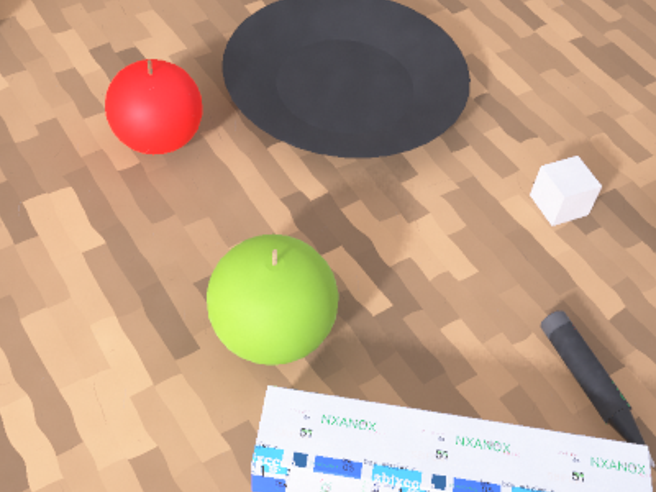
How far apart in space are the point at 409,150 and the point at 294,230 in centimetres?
9.5

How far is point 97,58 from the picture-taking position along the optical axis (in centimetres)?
63.9

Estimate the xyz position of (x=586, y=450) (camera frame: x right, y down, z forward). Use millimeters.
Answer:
(129, 102, 435)

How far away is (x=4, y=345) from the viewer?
1.606 feet

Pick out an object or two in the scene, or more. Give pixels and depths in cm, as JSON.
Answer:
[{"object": "cube", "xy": [564, 191], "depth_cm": 55.4}]

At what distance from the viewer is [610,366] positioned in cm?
51.0

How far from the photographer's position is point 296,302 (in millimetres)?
449

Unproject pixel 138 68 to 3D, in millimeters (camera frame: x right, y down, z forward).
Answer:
(-119, -112, 554)

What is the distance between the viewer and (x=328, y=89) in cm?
63.2

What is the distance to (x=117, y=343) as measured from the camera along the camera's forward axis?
495 millimetres

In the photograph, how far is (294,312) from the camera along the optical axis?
0.449 metres

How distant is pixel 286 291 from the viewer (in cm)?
44.9
